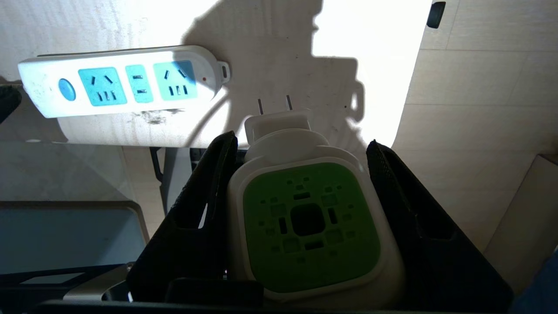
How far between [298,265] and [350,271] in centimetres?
1.4

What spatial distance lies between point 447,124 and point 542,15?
433 mm

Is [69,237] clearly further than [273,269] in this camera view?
Yes

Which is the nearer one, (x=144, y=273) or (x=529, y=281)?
(x=144, y=273)

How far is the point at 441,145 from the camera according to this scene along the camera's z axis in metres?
1.16

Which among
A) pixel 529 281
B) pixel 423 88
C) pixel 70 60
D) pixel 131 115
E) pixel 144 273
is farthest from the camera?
pixel 529 281

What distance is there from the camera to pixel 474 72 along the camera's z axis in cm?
100.6

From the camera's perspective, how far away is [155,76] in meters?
0.25

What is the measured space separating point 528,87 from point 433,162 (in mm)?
417

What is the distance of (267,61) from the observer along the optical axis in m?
0.28

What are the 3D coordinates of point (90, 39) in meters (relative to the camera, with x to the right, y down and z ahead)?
(-0.183, -0.113, 0.268)

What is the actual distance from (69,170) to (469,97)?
166.5cm

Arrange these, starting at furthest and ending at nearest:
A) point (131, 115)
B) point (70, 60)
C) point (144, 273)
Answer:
1. point (131, 115)
2. point (70, 60)
3. point (144, 273)

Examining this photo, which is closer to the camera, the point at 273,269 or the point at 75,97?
the point at 273,269

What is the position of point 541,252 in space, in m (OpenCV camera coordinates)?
(1.088, 0.397, 1.157)

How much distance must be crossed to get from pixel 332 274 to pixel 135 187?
1359mm

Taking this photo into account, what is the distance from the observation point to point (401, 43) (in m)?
0.26

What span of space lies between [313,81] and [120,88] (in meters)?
0.18

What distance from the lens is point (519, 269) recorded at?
4.130 feet

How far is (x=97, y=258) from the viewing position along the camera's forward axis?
3.427 ft

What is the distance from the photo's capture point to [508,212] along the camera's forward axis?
131.2 centimetres

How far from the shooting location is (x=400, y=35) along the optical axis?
0.857ft

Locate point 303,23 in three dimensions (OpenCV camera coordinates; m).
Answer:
(0.022, -0.124, 0.259)
